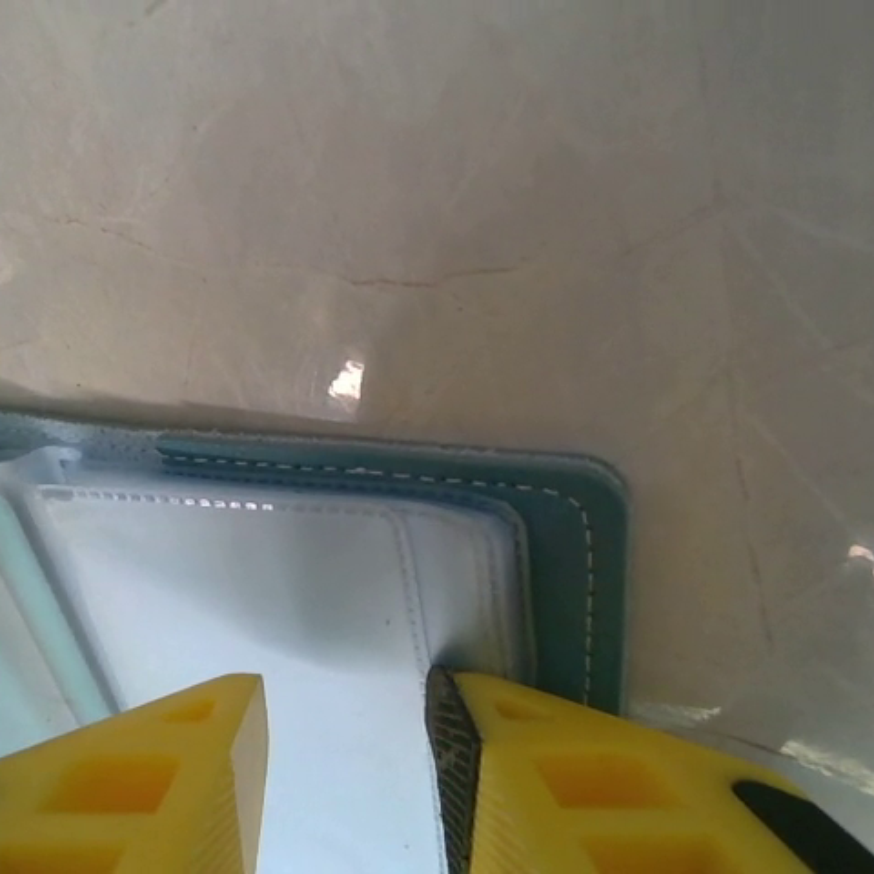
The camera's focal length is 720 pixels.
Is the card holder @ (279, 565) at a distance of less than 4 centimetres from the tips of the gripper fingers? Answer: yes
